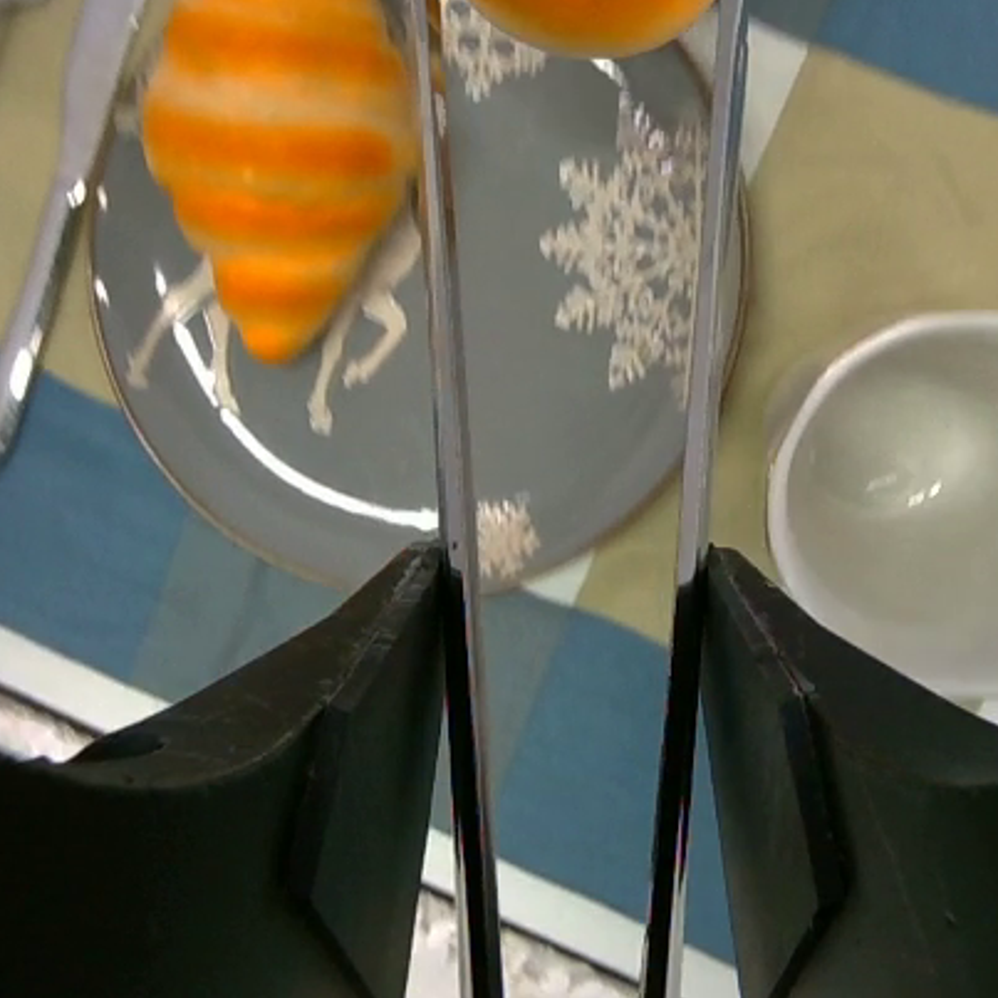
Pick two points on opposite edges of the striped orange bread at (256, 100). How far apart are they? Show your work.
True size ≈ 7.7 cm
Opposite edges: (144, 136), (399, 56)
Apparent size = sqrt((399 - 144)^2 + (136 - 56)^2) = 267 px
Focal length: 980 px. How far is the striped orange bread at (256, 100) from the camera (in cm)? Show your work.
Distance = focal length * true size / apparent size = 980 * 7.7 / 267 = 28.3 cm
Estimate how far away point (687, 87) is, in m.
0.292
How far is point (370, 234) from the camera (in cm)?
29.5
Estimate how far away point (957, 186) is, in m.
0.297
